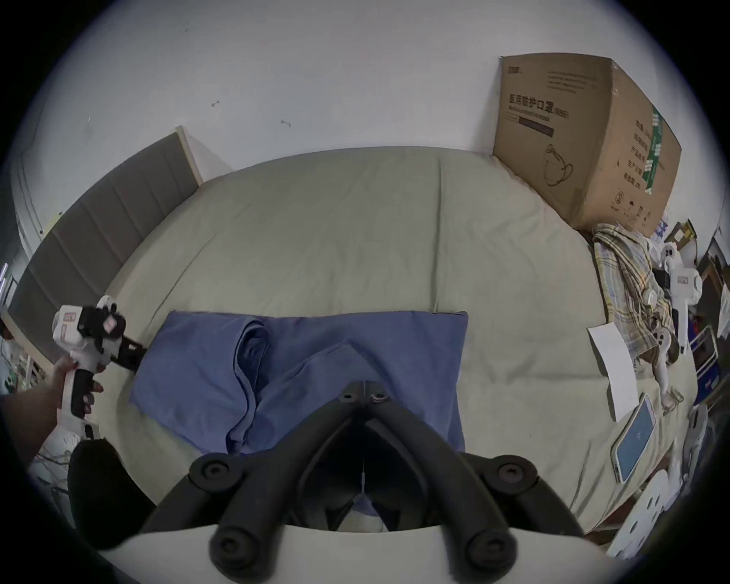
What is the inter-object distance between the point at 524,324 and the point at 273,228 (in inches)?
18.09

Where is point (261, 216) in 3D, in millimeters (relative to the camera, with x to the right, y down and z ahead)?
(-241, -176, 445)

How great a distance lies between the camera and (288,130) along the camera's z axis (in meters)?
0.739

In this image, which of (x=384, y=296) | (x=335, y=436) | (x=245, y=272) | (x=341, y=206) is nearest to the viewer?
(x=335, y=436)

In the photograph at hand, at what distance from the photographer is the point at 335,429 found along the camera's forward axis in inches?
2.61

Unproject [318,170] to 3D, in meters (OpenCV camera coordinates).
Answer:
(-0.153, -0.397, 0.619)

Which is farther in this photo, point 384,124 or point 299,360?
point 384,124

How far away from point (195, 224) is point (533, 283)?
32.50 inches

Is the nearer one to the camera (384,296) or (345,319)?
(345,319)

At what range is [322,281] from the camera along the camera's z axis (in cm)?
29.6

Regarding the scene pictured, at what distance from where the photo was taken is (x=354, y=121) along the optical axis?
71.4 centimetres

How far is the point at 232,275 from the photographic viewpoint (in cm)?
32.4

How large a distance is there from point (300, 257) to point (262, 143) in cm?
86.5

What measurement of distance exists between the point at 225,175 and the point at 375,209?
0.963m

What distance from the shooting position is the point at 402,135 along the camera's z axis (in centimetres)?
75.0

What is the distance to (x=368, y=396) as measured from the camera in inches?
3.37

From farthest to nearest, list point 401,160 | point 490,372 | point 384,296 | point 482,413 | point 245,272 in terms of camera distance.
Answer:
1. point 401,160
2. point 245,272
3. point 384,296
4. point 490,372
5. point 482,413

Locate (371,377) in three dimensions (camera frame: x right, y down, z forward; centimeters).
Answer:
(0.5, 7.3, 17.5)

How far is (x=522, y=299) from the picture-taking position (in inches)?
9.86

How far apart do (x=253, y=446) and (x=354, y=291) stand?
21.3cm

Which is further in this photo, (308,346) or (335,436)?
(308,346)

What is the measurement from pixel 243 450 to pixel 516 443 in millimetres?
262

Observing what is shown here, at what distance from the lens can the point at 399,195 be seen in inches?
17.70
